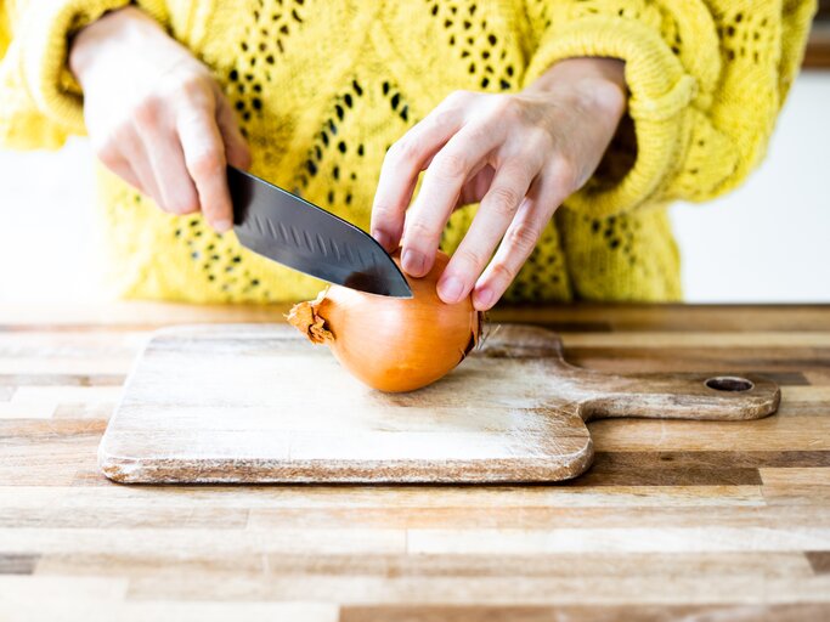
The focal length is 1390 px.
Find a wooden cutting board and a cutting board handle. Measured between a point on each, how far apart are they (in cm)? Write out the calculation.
Wooden cutting board: at (376, 431), depth ≈ 69.8 cm
Cutting board handle: at (678, 396), depth ≈ 73.7 cm
Gap across the image ≈ 16.1 cm
Depth gap = 73.7 - 69.8 = 3.9 cm
Straight-line distance = sqrt(gap across the image^2 + depth gap^2) = sqrt(16.1^2 + 3.9^2) = 16.6 cm
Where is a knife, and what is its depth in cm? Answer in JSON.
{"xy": [310, 237], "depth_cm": 72.5}
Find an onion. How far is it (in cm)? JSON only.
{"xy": [391, 332], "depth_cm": 70.5}
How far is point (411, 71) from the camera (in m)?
0.827
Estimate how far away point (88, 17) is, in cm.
80.7
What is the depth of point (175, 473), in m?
0.671
